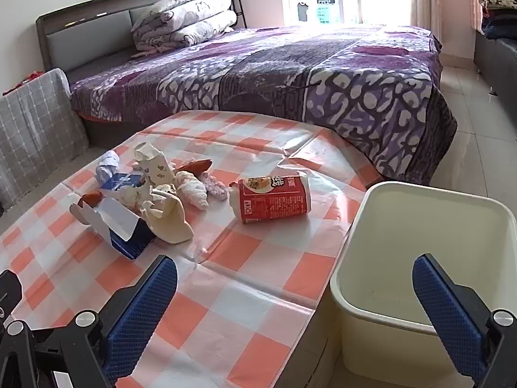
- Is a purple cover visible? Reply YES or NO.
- YES
